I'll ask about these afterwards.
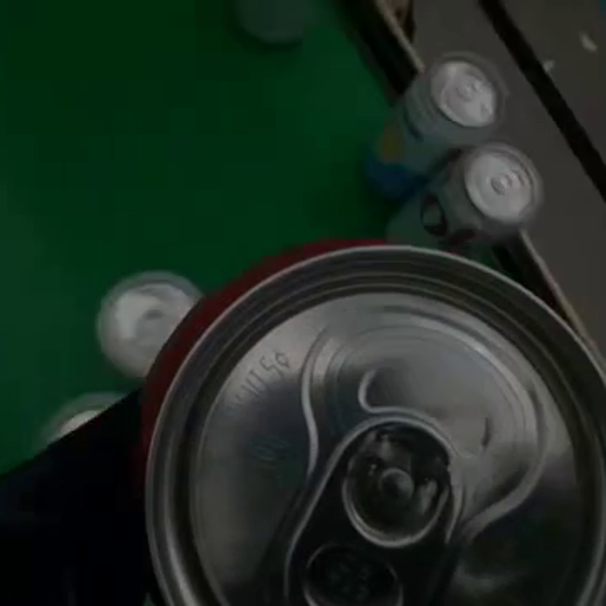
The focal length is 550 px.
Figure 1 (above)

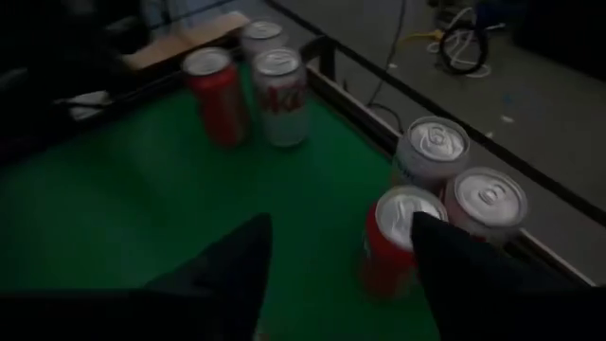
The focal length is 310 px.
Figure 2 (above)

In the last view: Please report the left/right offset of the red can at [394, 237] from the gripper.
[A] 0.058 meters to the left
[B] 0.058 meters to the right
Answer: B
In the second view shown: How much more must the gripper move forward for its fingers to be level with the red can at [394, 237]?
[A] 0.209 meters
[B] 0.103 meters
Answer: B
